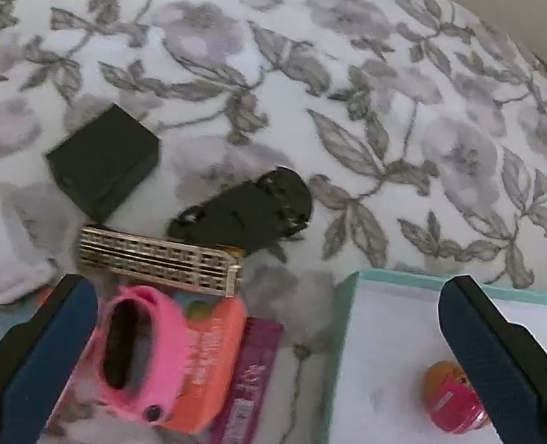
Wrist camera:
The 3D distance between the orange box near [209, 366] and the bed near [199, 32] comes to 20.9 cm.
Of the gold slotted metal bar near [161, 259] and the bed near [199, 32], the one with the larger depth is the bed.
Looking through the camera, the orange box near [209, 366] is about 18.0 cm away.
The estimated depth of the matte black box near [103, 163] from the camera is 19.6 cm.
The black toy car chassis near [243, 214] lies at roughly 20.5 cm from the camera.
